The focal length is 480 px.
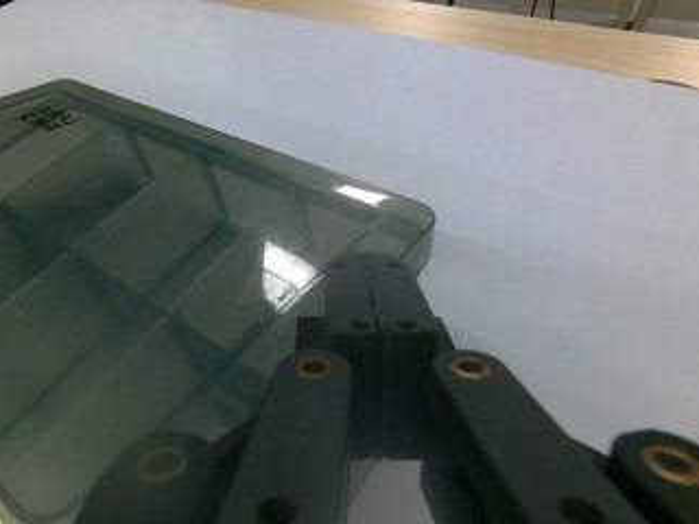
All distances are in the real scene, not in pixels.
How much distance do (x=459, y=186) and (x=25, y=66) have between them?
34.0 centimetres

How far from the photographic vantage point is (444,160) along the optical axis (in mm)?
232

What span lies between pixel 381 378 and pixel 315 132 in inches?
7.75

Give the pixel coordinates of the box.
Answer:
(77, 271)

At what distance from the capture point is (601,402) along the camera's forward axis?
151 mm

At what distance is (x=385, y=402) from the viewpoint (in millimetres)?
81

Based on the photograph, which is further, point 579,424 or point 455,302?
point 455,302

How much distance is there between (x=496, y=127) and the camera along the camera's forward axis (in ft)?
0.808

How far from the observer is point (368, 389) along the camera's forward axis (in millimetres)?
81

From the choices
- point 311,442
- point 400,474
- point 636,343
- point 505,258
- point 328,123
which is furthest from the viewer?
point 328,123

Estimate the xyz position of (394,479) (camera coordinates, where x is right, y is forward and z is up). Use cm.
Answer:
(1.2, 13.3, -6.1)

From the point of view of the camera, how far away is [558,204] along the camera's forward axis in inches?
8.21

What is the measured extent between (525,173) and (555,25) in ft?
0.669

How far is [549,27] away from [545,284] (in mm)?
261

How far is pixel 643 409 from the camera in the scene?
5.89 inches

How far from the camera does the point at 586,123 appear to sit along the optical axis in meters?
0.244

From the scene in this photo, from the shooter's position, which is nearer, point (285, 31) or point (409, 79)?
point (409, 79)

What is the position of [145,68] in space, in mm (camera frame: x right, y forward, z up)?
(-142, 320, 134)
